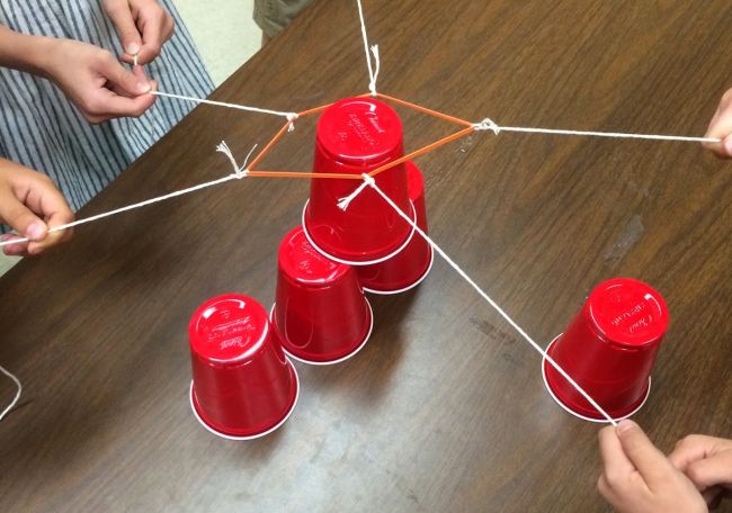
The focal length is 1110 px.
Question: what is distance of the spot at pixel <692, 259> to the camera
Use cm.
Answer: 112.7

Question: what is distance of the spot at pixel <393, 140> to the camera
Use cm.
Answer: 95.0

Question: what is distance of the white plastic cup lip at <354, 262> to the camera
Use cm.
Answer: 101.5

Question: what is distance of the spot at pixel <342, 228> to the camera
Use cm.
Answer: 99.8

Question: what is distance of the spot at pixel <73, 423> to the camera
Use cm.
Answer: 104.1

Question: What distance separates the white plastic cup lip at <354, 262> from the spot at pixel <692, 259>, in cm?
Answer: 36.0

